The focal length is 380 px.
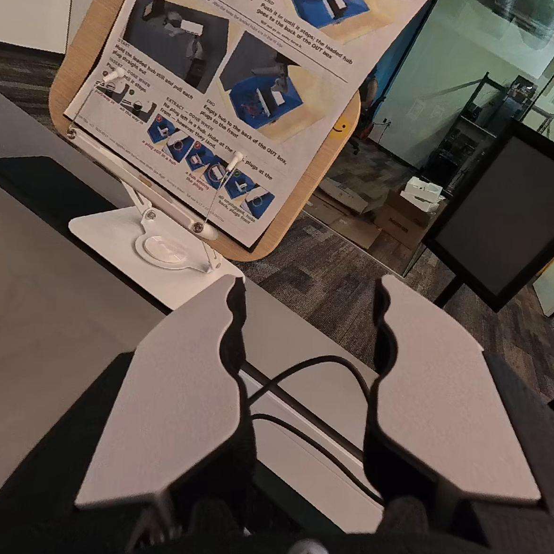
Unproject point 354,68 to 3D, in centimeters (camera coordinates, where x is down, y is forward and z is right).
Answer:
(-21.2, 39.8, 8.4)

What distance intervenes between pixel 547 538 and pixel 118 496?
0.067 metres

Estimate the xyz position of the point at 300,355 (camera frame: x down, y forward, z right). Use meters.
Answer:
(0.115, 0.549, 0.040)

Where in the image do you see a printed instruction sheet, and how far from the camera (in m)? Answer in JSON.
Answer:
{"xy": [262, 41], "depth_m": 0.425}

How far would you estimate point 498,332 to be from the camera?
9.099 ft

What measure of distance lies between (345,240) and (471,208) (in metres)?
2.123

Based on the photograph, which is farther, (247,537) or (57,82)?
(57,82)

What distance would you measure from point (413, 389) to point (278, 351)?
0.467 metres

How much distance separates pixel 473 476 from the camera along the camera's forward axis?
0.196 ft

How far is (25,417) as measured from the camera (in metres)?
0.346

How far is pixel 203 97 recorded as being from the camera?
1.462 ft

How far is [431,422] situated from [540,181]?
811 mm

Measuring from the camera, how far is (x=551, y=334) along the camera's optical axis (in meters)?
3.237

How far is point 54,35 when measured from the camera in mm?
3170

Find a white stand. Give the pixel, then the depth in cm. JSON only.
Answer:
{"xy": [154, 248], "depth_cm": 58.8}

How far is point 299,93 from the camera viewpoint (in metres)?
0.413

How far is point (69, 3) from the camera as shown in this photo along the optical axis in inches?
122.72
